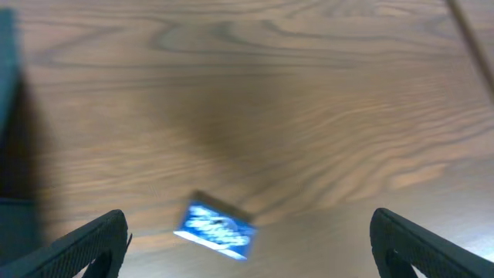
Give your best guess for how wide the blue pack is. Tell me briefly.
Something like 3.7 centimeters.
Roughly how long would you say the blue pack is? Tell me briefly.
Around 7.9 centimeters long.
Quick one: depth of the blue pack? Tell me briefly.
Roughly 26.5 centimeters.
